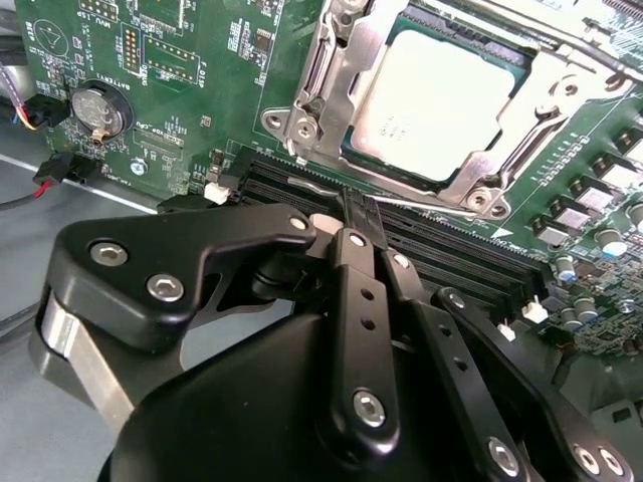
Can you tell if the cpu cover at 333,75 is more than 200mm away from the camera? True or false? False
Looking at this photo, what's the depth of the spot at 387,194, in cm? 16.0cm
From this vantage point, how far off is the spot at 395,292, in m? 0.114m
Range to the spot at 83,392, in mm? 77mm
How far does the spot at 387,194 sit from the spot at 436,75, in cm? 5.3cm
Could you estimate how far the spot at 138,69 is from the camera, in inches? 5.6in
